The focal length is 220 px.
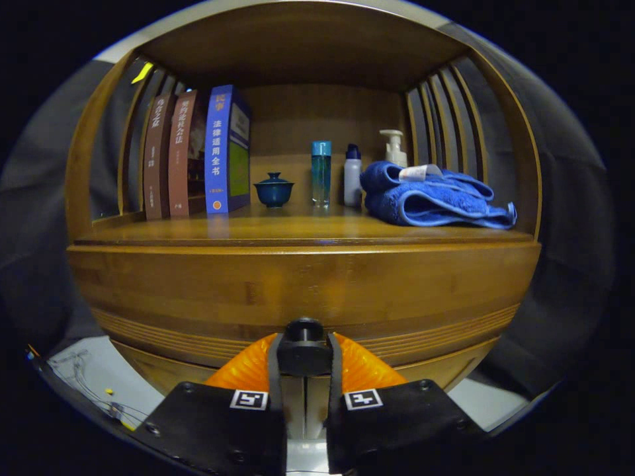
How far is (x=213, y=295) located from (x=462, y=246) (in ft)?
0.629

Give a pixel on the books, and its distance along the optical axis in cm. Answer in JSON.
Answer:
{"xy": [197, 151], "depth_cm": 30.7}

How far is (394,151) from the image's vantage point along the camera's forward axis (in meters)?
0.372

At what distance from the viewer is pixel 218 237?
0.143m

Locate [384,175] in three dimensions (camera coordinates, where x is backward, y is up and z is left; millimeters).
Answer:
(-212, 76, -71)

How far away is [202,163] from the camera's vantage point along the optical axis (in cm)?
33.0

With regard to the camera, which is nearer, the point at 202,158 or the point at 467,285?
the point at 467,285

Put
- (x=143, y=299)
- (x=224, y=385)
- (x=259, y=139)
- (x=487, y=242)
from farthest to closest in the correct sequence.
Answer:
(x=259, y=139), (x=487, y=242), (x=143, y=299), (x=224, y=385)

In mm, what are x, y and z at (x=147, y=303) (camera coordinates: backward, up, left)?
(-131, -61, 142)

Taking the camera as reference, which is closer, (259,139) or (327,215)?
(327,215)

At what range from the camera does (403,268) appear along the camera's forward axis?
13.8 cm

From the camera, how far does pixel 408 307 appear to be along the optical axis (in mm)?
145

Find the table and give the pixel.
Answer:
(303, 228)

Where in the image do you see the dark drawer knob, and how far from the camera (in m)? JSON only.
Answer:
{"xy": [303, 328], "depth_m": 0.132}

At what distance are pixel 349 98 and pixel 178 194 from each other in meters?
0.454

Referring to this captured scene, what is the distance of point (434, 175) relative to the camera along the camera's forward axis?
20.5 centimetres

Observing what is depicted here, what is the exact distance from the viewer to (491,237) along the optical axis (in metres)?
0.152

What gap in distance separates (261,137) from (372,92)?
0.315 metres

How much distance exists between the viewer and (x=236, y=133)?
1.093 feet

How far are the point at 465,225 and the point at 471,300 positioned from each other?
108mm
